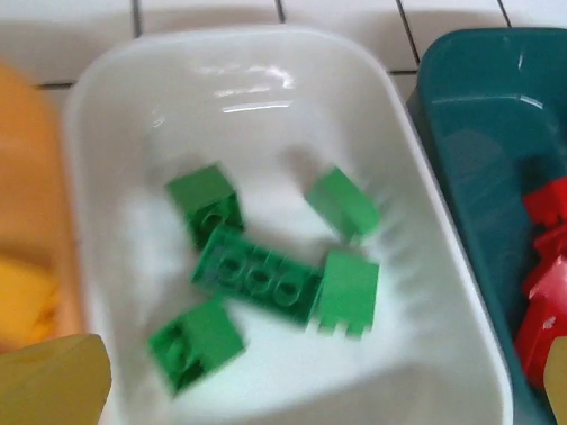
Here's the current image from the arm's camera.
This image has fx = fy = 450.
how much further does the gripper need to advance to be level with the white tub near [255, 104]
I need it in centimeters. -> 20.7 centimeters
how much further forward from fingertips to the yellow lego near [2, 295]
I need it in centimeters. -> 9.1 centimeters
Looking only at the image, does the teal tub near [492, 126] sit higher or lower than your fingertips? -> Higher
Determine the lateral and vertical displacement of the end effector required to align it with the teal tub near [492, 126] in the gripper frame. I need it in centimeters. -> Right 12.4 centimeters, down 2.7 centimeters
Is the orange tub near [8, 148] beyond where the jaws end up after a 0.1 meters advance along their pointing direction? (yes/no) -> Yes
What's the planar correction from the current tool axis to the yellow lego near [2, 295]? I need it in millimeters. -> Left 148 millimeters, down 59 millimeters
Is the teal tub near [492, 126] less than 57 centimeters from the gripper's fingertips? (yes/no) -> Yes
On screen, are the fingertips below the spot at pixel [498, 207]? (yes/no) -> Yes
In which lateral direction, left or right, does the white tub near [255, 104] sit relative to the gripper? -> Left
